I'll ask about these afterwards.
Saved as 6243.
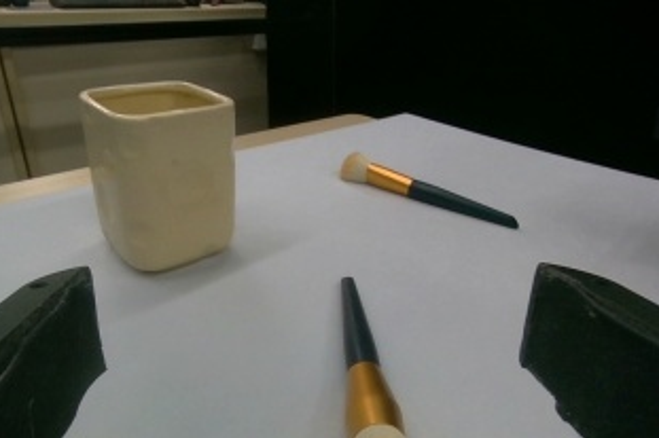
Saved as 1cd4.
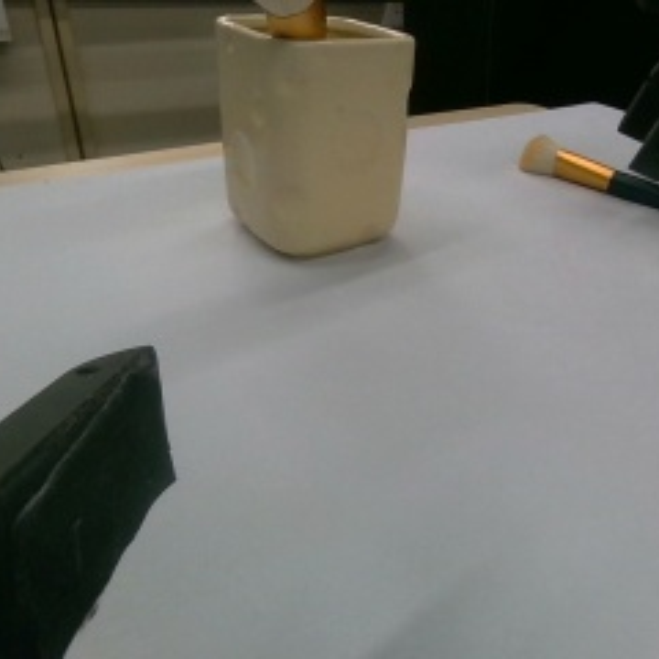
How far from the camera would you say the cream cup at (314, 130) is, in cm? 27.9 cm
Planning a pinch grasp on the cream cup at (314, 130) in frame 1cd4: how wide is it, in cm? 9.5 cm
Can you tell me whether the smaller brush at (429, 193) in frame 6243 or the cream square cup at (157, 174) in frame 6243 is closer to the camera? the cream square cup
